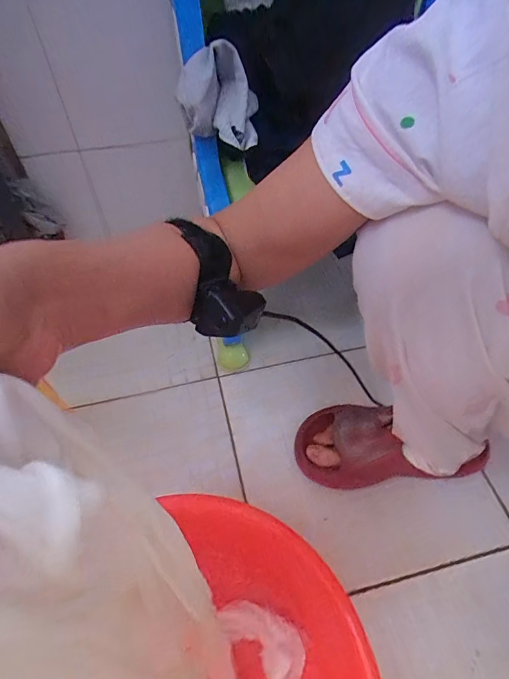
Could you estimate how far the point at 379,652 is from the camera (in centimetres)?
43.3

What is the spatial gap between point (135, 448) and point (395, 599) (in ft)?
1.226

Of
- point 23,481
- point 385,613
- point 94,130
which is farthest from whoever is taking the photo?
point 94,130

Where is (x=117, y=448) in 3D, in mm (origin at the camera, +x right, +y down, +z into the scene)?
(-191, 153, 552)

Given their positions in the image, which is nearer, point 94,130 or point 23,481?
point 23,481

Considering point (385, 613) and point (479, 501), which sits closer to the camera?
point (385, 613)

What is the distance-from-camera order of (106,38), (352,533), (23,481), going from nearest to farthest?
(23,481) → (106,38) → (352,533)

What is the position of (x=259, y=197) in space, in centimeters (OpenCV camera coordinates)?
(0.4, -10.7, 29.8)

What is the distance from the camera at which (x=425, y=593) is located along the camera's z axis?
1.510 feet

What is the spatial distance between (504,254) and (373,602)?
0.430m

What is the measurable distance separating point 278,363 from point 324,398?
9.3cm

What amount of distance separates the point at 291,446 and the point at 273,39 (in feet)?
1.680

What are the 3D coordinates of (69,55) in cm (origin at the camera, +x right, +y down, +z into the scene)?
(-18.1, -27.8, 38.5)

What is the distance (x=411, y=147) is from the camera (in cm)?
19.7

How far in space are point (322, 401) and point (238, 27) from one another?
48.5 centimetres

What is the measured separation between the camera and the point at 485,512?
0.507 m

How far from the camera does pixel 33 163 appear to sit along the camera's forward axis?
2.021ft

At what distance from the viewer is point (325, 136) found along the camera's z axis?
23.9 centimetres

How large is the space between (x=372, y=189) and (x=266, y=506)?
439mm

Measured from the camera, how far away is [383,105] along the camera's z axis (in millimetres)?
203

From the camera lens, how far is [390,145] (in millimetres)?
206

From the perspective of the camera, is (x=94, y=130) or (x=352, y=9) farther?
(x=94, y=130)

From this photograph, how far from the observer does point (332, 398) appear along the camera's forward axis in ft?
1.991
